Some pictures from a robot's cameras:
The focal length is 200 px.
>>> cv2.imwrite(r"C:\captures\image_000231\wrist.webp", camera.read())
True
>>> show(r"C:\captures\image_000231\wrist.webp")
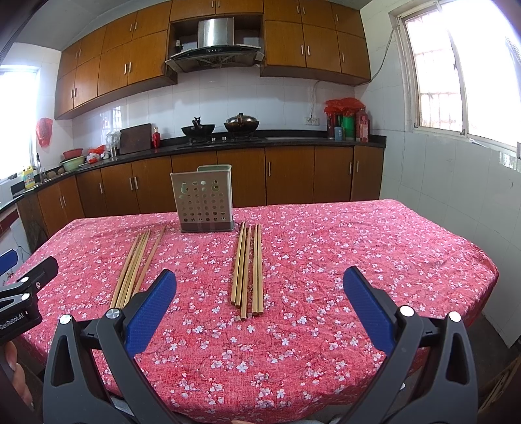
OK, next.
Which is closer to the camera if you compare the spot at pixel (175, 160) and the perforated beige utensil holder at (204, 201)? the perforated beige utensil holder at (204, 201)
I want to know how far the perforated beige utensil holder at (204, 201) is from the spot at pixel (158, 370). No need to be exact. 35 centimeters
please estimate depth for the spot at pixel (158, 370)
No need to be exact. 15 centimeters
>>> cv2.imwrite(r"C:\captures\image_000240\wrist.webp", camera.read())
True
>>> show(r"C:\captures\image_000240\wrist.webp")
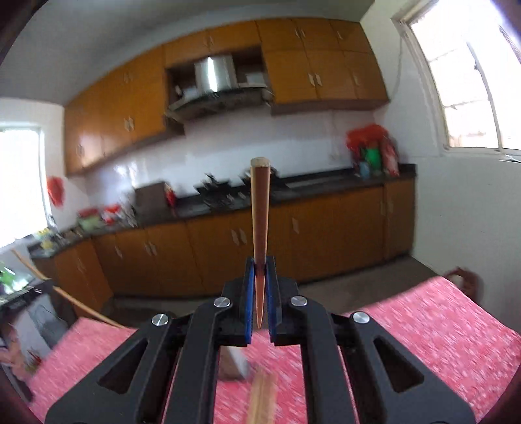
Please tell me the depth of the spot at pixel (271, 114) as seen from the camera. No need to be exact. 183 centimeters
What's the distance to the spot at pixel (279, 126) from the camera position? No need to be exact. 185 centimeters
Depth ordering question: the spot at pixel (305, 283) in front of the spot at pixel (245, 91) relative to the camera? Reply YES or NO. NO
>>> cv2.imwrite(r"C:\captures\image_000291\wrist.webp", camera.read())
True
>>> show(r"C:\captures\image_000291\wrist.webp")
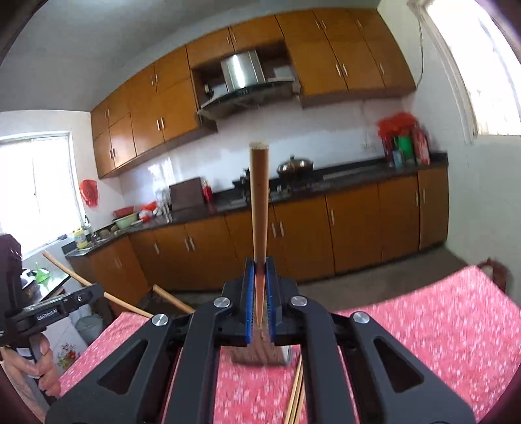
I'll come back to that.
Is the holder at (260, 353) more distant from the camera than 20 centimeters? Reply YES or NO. YES
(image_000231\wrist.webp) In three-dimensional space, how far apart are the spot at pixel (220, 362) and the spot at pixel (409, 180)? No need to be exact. 183 centimeters
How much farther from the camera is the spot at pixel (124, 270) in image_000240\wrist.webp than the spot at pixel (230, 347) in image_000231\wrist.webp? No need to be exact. 136 centimeters
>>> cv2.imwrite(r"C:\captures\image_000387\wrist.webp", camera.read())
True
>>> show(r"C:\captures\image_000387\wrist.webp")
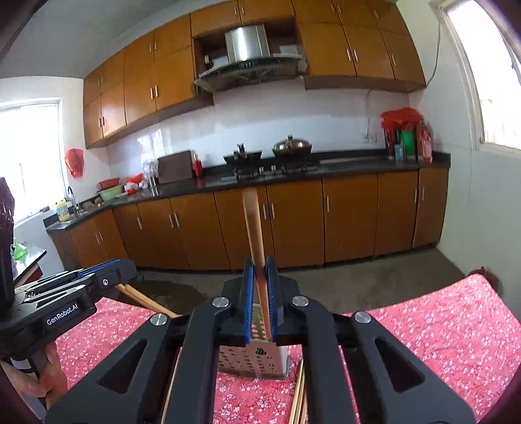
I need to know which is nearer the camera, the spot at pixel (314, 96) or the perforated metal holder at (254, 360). the perforated metal holder at (254, 360)
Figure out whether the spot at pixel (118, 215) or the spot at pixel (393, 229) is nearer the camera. the spot at pixel (393, 229)
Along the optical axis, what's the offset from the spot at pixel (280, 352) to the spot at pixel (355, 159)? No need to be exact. 147 centimeters
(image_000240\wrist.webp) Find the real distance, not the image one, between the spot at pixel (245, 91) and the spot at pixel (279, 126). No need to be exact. 58 centimeters
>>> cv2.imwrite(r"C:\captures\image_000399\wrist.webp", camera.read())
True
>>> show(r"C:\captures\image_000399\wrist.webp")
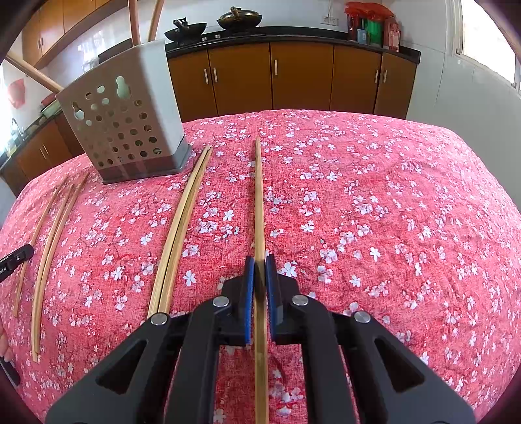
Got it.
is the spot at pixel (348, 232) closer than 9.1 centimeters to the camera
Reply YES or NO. NO
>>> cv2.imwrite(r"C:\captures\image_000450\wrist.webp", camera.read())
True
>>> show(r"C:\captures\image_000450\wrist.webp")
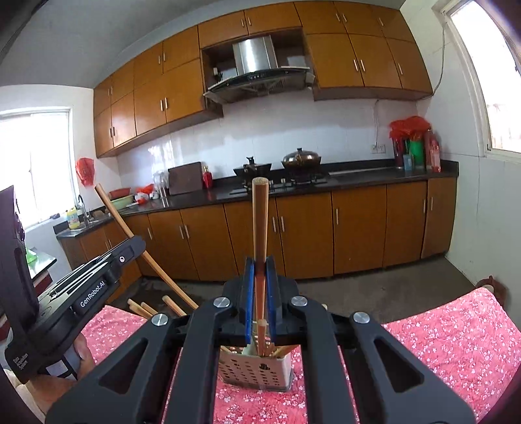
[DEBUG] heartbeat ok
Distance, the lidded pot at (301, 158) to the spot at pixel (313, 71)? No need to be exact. 77 centimeters
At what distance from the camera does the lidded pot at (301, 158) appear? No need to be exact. 145 centimeters
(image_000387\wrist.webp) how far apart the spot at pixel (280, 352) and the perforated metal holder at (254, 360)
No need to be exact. 6 centimeters
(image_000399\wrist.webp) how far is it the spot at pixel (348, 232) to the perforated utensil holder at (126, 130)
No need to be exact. 23 centimeters
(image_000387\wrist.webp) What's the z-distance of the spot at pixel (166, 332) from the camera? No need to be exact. 6 centimeters
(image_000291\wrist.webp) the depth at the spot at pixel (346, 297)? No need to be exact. 128 centimeters
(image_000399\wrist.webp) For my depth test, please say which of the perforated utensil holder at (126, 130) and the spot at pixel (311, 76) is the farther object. the spot at pixel (311, 76)
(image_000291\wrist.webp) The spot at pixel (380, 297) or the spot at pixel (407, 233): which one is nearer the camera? the spot at pixel (380, 297)
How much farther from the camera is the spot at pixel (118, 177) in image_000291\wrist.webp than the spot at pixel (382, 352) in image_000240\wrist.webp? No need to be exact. 230 centimeters
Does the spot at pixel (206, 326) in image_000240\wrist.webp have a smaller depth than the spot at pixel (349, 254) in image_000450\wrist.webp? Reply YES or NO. YES
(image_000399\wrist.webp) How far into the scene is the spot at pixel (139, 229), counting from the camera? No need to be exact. 16 centimeters
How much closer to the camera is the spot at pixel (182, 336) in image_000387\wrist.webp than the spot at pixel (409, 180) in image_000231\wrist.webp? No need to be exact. 129 centimeters
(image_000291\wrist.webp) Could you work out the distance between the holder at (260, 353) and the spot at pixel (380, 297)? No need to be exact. 123 centimeters
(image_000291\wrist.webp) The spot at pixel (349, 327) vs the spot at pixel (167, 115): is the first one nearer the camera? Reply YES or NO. YES
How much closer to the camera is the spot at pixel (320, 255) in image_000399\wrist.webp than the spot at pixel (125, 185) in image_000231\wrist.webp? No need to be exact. 136 centimeters
